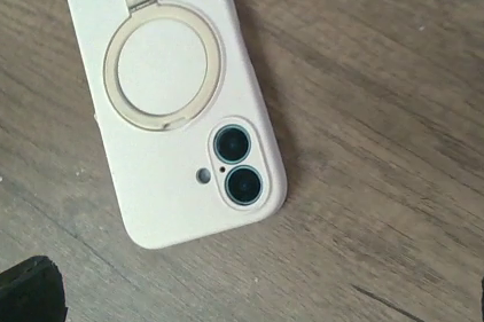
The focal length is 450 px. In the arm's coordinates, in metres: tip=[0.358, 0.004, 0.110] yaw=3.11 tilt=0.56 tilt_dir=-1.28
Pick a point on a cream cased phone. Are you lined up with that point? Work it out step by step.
Cream cased phone: pixel (195, 164)
Where the gripper would land: (317, 224)
Error right in the picture ~ -0.051 m
Error up in the picture ~ 0.025 m
Picture right, in the arm's axes = (cos(yaw), sin(yaw)) = (cos(3.11), sin(3.11)) = (-1.000, 0.032)
Picture up, in the arm's axes = (-sin(yaw), cos(yaw)) = (-0.032, -1.000)
Move = error right * picture right + error up * picture up = -0.051 * (-1.000, 0.032) + 0.025 * (-0.032, -1.000) = (0.050, -0.027) m
New position = tip + move = (0.358, 0.004) + (0.050, -0.027) = (0.408, -0.023) m
Length of the move = sqrt(0.050**2 + (-0.027)**2) = 0.057 m
Lined up (within 0.02 m)? 0.057 >= 0.02, so no
